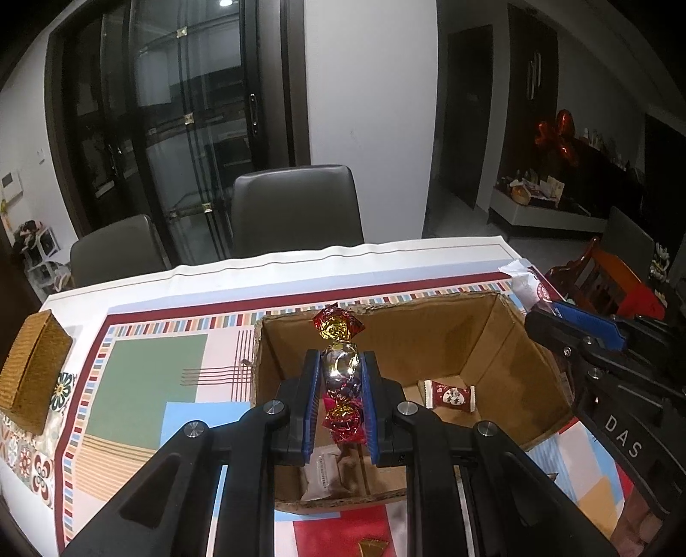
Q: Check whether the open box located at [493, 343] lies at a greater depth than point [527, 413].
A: Yep.
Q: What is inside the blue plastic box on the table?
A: The box on the table is brown cardboard, not blue plastic, and it has small wrapped items in it.
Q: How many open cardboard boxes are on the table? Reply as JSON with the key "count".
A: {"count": 1}
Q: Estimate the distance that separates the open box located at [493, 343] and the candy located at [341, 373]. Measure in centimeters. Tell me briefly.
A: approx 21.5 centimeters
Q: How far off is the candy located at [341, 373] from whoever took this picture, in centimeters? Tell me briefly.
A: Maybe 10.6 centimeters.
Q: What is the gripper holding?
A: A shiny foil-wrapped candy with twisted ends
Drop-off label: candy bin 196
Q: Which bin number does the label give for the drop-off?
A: The label gives bin number 196.
